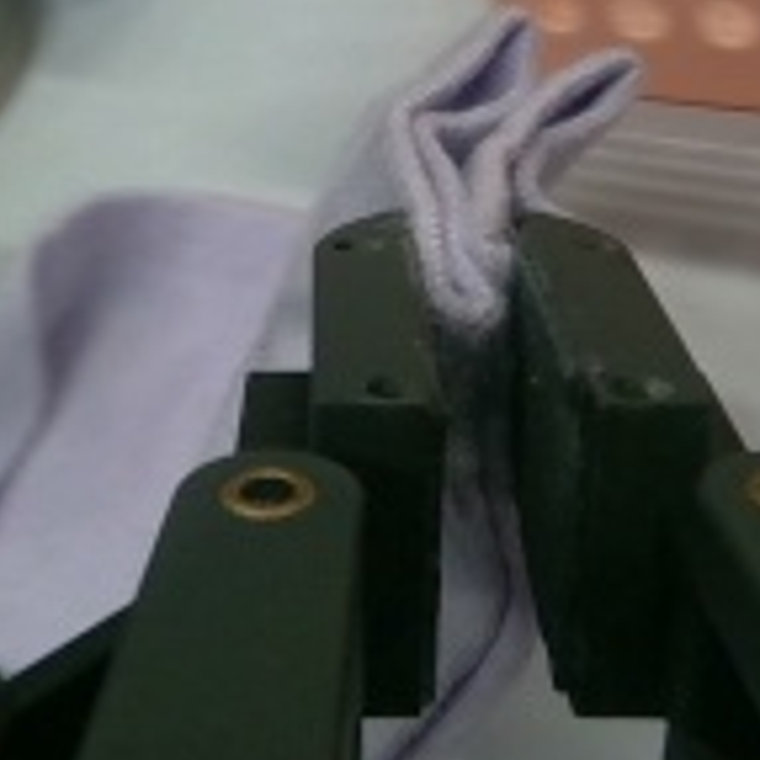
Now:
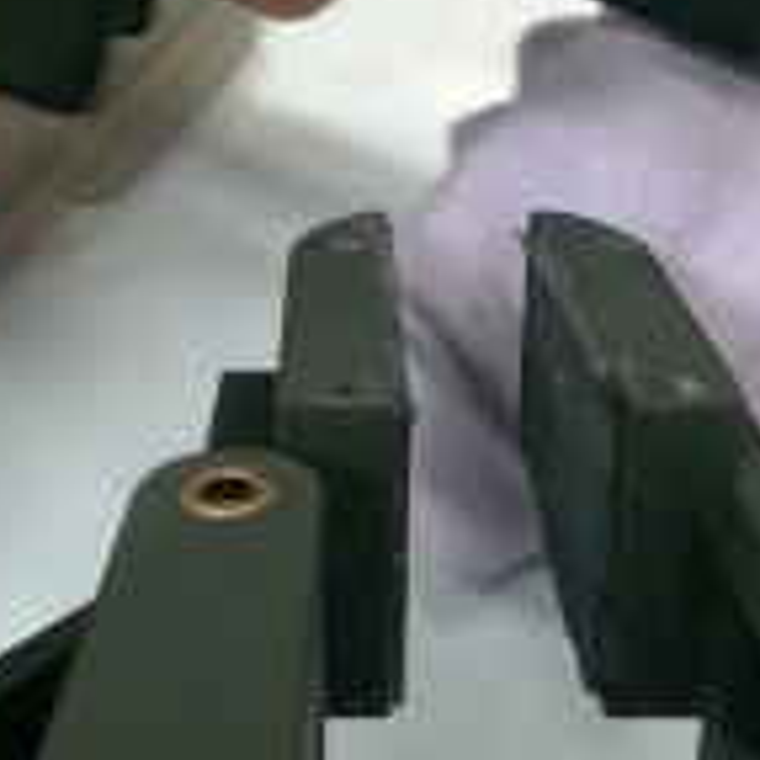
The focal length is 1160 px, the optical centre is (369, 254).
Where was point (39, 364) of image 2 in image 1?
out of view
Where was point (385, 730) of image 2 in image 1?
out of view
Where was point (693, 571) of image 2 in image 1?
on the gripper
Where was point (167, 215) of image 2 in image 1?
out of view
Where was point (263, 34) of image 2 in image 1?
out of view
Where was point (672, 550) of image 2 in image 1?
on the gripper
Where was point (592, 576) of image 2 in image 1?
on the gripper
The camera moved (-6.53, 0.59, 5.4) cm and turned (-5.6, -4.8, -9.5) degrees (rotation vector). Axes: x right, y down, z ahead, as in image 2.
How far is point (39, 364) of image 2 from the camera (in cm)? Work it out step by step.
Match in image 1: out of view, so can't triangulate
Depth by eye ≈ 16.7 cm
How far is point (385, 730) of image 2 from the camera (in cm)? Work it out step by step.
Match in image 1: out of view, so can't triangulate
Depth by eye ≈ 12.3 cm
